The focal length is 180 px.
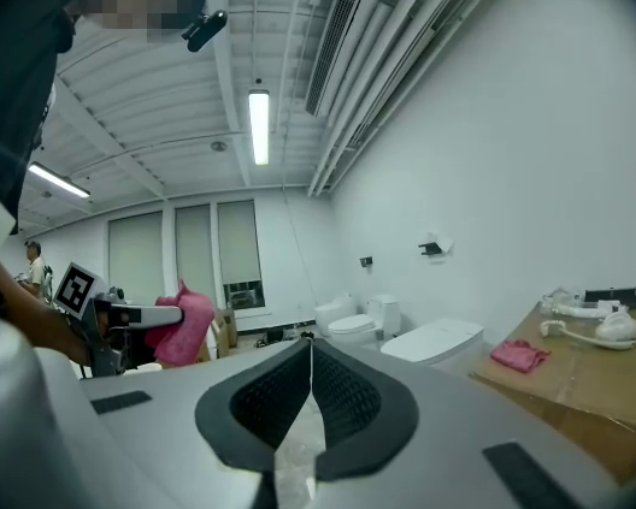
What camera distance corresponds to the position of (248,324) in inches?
117.80

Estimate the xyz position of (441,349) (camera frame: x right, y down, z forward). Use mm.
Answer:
(676, 519, 820)

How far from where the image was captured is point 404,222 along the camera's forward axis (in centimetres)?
169.9

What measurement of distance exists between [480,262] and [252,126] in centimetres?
230.9

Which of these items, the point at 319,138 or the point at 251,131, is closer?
the point at 251,131

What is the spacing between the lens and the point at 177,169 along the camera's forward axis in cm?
229.6

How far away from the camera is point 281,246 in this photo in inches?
128.95

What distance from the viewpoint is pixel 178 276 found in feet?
9.361

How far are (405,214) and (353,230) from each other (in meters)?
1.174

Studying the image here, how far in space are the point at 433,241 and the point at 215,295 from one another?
3319 millimetres

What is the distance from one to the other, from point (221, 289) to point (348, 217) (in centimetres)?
253.5

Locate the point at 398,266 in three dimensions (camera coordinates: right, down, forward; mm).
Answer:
(866, 130, 1876)

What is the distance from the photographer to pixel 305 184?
10.928 feet

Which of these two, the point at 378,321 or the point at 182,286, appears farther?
the point at 378,321

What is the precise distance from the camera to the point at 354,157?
2.292 meters

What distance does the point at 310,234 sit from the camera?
3.399 meters

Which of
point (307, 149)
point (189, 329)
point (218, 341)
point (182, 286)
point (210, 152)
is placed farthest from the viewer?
point (307, 149)

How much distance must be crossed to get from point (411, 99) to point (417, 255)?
145.0 cm

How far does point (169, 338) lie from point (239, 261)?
316.4 centimetres

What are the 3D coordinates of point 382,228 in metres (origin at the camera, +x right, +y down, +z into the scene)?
(0.761, -0.313, 2.073)

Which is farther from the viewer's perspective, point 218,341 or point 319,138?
point 319,138

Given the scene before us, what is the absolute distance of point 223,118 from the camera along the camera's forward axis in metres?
1.666

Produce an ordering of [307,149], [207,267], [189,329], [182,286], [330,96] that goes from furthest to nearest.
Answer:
1. [207,267]
2. [307,149]
3. [330,96]
4. [182,286]
5. [189,329]
